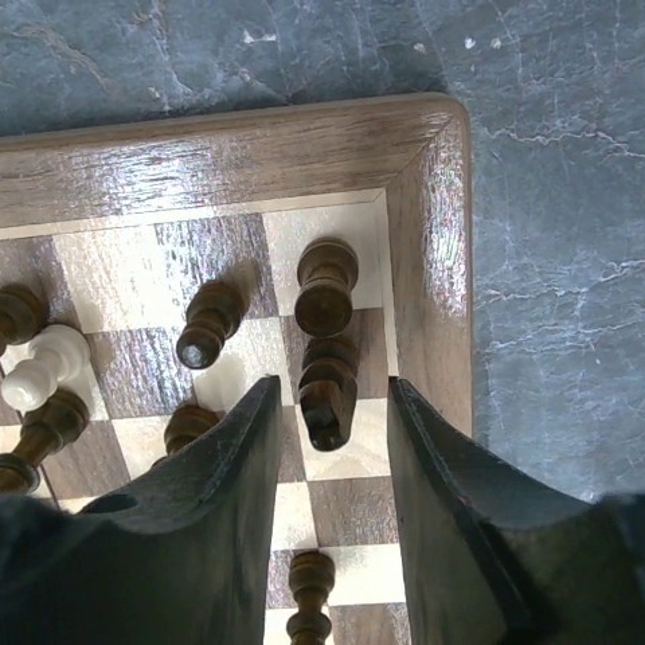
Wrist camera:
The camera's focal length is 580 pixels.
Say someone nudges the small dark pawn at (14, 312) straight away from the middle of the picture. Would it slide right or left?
left
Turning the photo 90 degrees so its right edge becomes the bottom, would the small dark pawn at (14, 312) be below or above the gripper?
above
